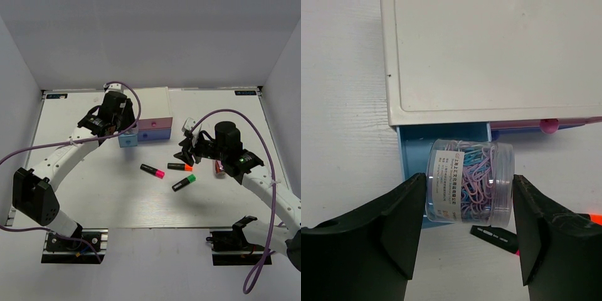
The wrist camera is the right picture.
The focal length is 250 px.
[request] sideways offset the light blue drawer @ (413, 137) vs gripper
Round it. Say it as you would aloud.
[reply] Left six centimetres.
[request] Determine whether the white chest @ (508, 57) is within 20 centimetres of the end-effector fingertips. Yes or no?
[reply] Yes.
[request] remaining end effector advance to the light blue drawer @ (413, 137)? Round it. Say it as you would aloud.
[reply] Nine centimetres.
